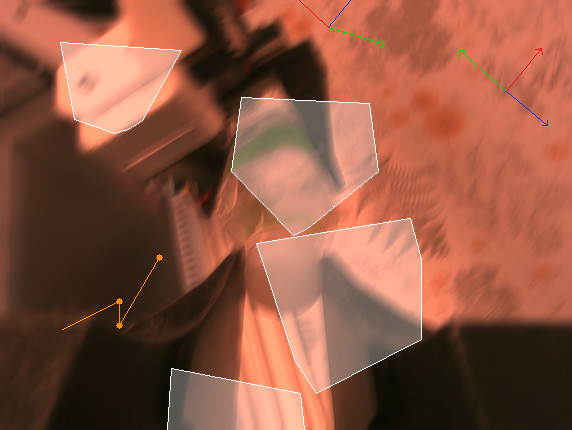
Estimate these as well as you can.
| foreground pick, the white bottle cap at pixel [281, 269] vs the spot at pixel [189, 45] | the spot at pixel [189, 45] |
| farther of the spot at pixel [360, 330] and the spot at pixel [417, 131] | the spot at pixel [417, 131] |
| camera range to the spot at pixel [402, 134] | 442 mm |
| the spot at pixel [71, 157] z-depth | 642 mm |
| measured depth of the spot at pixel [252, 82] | 159 mm |
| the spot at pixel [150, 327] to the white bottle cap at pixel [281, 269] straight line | 70 mm |
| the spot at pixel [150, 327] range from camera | 69 mm |
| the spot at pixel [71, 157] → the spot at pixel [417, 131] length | 597 mm |
